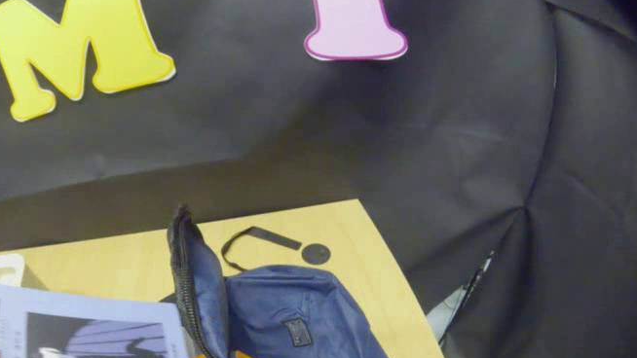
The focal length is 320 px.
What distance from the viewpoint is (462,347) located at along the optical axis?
0.995 meters

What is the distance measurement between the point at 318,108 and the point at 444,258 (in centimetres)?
64.2

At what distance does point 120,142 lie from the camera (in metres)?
0.541

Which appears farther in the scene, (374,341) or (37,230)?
(37,230)

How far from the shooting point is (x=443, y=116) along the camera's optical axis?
673mm

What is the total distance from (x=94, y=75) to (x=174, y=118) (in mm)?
184

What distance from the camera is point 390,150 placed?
71.3 cm

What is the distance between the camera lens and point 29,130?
0.460 metres

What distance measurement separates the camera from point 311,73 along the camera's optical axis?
0.569 meters

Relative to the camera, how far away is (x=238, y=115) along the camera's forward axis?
580mm

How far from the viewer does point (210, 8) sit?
465 millimetres

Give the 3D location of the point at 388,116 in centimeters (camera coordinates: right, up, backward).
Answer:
(15.1, 15.1, -65.7)

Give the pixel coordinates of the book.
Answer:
(68, 355)

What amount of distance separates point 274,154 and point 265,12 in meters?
0.321

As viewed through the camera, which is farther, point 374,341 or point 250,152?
point 250,152

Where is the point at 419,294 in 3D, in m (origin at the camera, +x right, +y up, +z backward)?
(0.380, -0.425, -1.034)

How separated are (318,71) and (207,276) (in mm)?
516

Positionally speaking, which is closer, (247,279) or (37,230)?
(247,279)
